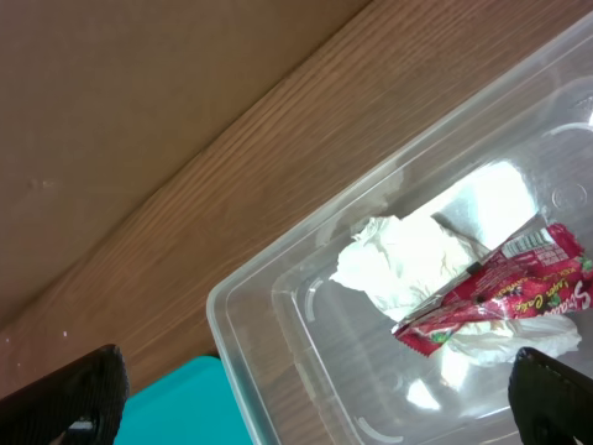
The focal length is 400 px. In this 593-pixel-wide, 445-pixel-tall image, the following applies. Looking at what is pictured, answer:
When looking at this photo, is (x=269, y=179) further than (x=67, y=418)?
Yes

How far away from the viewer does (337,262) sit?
358mm

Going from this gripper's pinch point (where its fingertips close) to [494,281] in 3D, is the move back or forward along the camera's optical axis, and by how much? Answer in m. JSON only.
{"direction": "forward", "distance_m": 0.155}

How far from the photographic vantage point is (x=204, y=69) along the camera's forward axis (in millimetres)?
357

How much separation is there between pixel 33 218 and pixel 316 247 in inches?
12.90

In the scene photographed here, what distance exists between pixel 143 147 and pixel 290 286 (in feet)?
0.682

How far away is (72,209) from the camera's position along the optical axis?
46.6cm

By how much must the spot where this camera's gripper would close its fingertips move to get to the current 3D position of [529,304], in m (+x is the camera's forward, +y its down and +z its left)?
(0.141, 0.016, -0.137)

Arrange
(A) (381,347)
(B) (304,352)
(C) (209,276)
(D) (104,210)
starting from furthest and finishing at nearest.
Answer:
(D) (104,210), (C) (209,276), (B) (304,352), (A) (381,347)

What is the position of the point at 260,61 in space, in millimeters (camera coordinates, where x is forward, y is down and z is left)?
(374, -150, 33)

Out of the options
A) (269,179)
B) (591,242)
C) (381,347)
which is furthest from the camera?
(269,179)

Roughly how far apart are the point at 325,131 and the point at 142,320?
1.058 feet

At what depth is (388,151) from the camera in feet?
1.140

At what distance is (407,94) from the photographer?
341 mm

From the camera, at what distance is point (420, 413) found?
1.037ft

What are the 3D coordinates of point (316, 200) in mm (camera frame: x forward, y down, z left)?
(382, -21, -20)

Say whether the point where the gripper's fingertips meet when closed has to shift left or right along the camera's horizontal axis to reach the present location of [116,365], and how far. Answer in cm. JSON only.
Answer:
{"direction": "left", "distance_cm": 4.6}

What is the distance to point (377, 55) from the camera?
0.358 m

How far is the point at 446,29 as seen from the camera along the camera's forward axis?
32.6cm

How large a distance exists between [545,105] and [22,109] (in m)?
0.390

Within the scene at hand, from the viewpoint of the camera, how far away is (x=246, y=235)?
1.391ft

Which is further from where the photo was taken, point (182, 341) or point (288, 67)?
point (182, 341)

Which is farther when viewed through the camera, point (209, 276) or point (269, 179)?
point (209, 276)

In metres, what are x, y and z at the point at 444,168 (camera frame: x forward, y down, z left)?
(0.298, -0.041, -0.112)

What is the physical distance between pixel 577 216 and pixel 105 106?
1.251 ft

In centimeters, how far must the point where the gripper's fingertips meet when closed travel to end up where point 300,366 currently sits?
29.5

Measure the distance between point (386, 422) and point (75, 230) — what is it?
420 mm
